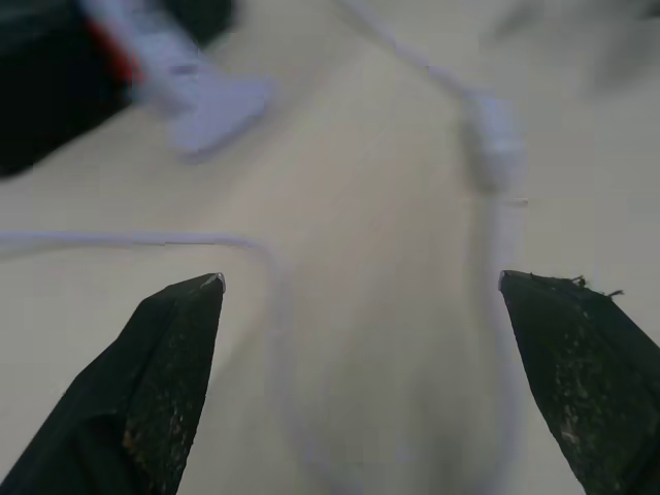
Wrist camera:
Measured from the camera, pixel (629, 416) is 0.061 m away.
From the viewpoint of this photo, pixel (590, 359) is 0.069 m away.
Given pixel (450, 261) and pixel (592, 305), the farther one from the lens is pixel (450, 261).
The distance between the lens and pixel (93, 418) is 0.056 m.
